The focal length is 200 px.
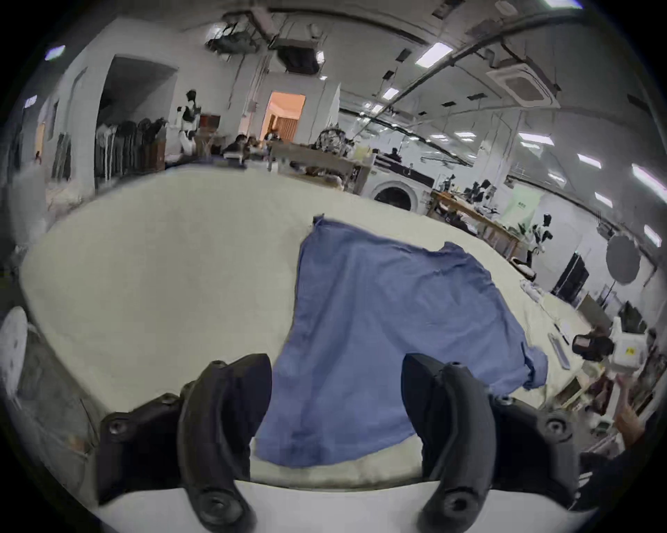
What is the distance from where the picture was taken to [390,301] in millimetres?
333

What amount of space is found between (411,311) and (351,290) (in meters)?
0.116

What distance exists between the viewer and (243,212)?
17.52 inches

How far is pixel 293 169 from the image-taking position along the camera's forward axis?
6.626ft

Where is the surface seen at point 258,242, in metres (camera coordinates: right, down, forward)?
(-0.144, -0.049, 0.362)

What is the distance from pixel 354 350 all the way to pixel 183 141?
4.045m

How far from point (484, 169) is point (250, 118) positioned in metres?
7.688

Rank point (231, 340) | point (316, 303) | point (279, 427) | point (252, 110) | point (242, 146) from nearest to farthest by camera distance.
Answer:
point (279, 427) < point (231, 340) < point (316, 303) < point (242, 146) < point (252, 110)

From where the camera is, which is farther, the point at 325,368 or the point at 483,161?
the point at 483,161

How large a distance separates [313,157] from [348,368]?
66.17 inches

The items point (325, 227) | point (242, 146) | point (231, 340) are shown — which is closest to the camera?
point (231, 340)

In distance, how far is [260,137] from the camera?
5031 mm

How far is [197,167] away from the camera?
72.3 centimetres

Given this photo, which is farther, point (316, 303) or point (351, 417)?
point (316, 303)

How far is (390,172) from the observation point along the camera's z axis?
146.5 centimetres

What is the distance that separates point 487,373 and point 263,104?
7.130 metres

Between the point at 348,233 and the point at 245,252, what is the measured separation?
244 millimetres

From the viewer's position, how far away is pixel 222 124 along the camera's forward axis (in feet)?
13.686

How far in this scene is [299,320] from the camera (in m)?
0.247

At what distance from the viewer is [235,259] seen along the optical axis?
30.4 cm

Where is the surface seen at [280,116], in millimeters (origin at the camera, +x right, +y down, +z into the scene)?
(-1668, -4763, 4898)

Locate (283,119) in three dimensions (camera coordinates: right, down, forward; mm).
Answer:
(-1592, -4668, 4966)

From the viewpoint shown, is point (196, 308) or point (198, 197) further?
point (198, 197)
